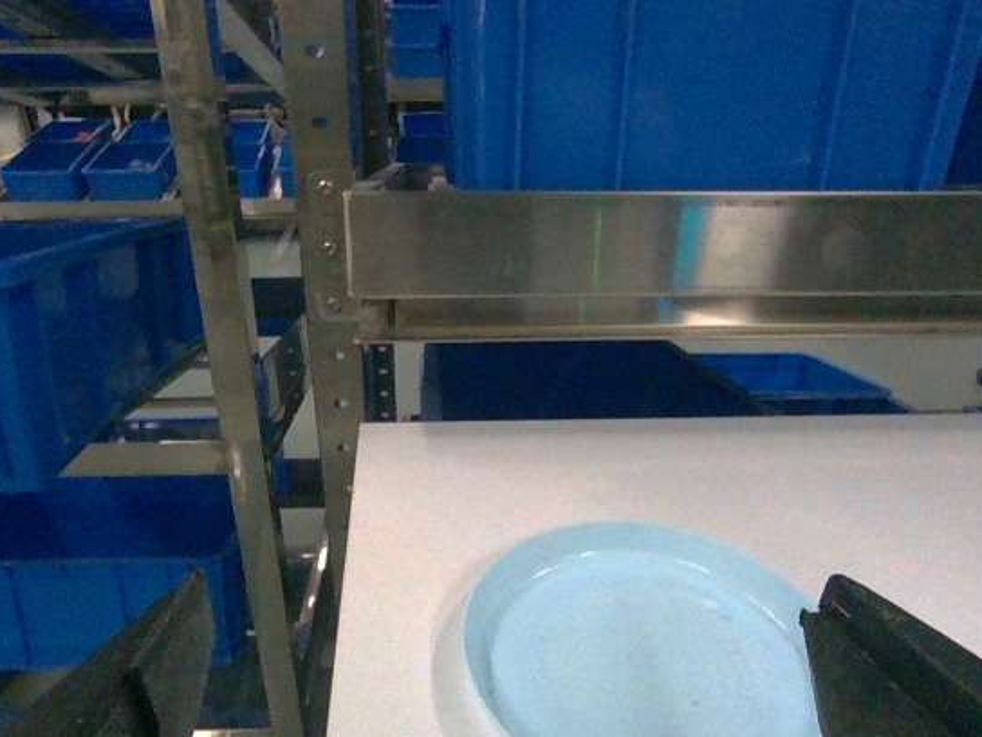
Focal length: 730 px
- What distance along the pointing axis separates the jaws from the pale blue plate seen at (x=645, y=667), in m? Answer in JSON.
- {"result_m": 0.175}
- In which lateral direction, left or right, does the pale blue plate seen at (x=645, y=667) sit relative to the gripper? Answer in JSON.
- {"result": "right"}
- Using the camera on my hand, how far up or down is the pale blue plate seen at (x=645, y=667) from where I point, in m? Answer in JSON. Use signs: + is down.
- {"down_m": 0.202}
